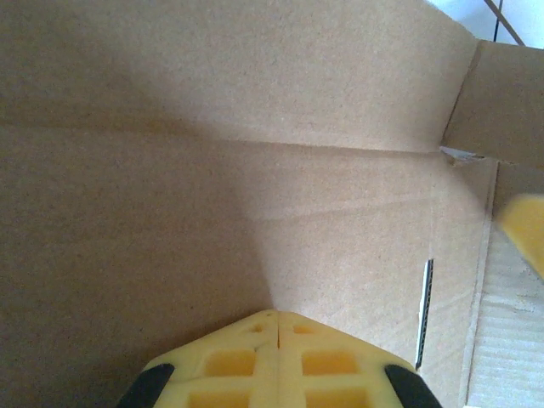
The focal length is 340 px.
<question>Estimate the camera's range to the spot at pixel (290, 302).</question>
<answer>10.4 cm</answer>
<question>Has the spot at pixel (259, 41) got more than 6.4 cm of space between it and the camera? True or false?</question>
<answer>true</answer>
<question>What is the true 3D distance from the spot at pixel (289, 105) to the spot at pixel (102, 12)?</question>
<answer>4.9 cm</answer>
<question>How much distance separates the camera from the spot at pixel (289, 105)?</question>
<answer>9.2 cm</answer>
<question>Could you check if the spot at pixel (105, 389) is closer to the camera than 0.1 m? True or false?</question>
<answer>true</answer>
